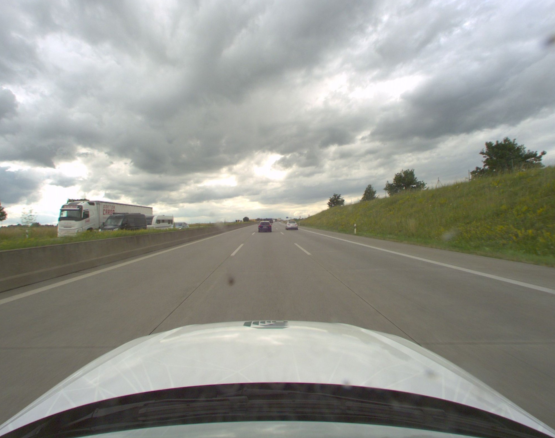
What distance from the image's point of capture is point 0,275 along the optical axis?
5.80 m

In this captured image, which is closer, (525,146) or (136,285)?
(136,285)

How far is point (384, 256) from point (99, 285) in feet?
32.4

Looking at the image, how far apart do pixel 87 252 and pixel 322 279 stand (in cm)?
783

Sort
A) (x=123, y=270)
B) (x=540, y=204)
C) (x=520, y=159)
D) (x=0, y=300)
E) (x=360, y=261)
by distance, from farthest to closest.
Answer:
(x=520, y=159) → (x=540, y=204) → (x=360, y=261) → (x=123, y=270) → (x=0, y=300)

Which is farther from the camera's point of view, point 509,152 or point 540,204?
point 509,152

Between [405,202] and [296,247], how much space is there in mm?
26747

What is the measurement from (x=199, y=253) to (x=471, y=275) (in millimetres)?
10374

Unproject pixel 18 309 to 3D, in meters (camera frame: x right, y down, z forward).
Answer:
(-4.69, 1.61, 4.63)

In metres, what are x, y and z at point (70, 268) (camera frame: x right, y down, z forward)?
(-6.34, 1.49, 7.91)

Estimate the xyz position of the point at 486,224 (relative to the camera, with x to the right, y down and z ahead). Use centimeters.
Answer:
(1287, 36, 1765)

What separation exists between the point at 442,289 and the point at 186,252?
36.3 feet

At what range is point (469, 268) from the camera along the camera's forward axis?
8.52 meters

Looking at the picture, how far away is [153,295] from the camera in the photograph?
550cm

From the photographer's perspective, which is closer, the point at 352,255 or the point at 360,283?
the point at 360,283

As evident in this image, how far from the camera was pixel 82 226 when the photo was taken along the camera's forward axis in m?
26.5

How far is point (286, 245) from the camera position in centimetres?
1633

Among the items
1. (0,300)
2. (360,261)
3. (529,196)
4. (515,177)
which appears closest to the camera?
(0,300)

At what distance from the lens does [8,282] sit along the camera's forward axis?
5902mm

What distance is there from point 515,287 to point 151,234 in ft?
47.0

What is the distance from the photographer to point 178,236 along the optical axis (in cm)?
1842

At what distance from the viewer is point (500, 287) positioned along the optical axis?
20.4 ft

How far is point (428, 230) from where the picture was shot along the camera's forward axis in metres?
22.1
